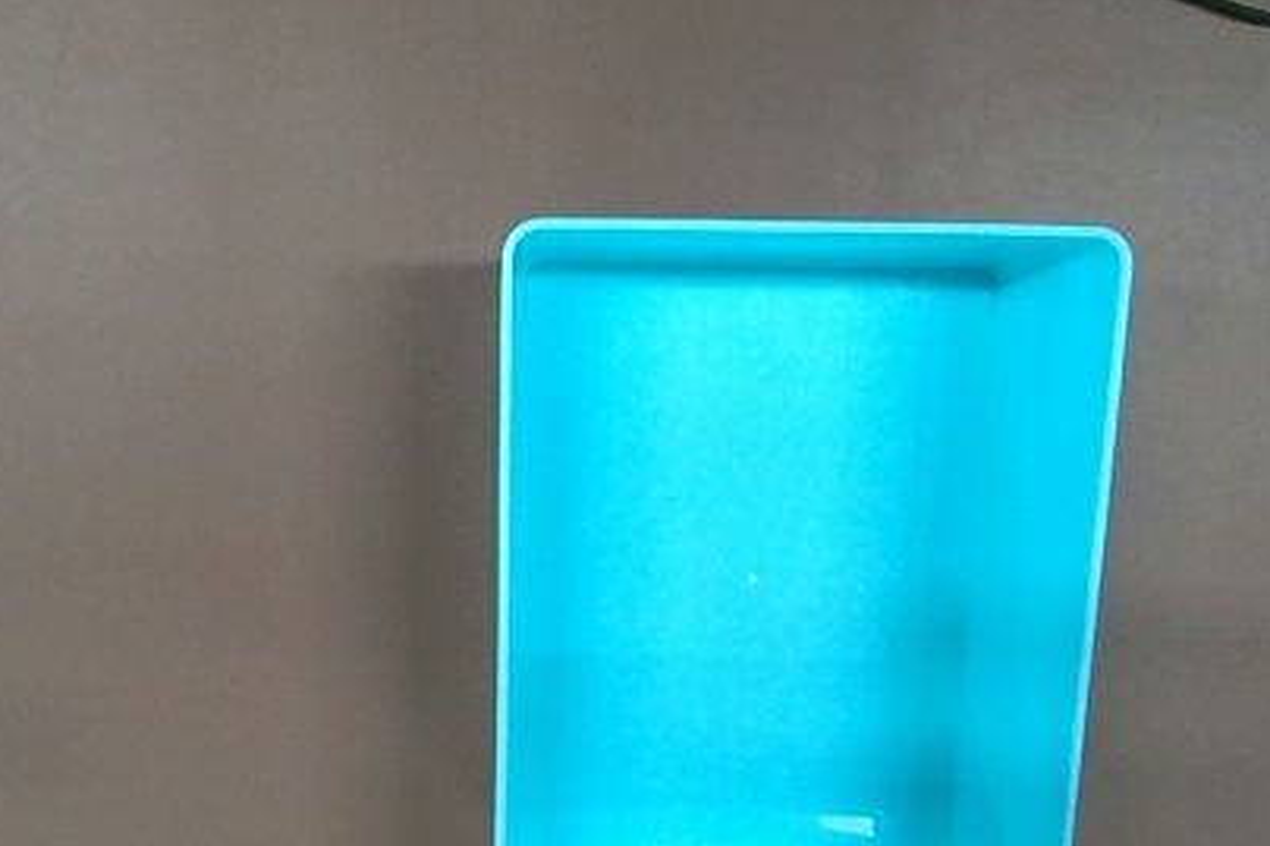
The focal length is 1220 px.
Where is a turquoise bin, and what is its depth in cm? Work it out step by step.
Location: (806, 451)
Opposite edges: (501, 606), (1095, 613)
Size in pixels = √((1095 - 501)² + (613 - 606)²) = 594 px
Actual size ≈ 25.8 cm
Distance from the camera = focal length × actual size / size in pixels = 1220 × 25.8 / 594 = 53.0 cm
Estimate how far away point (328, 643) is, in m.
0.591
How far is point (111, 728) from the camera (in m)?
0.599
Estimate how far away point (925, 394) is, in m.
0.567
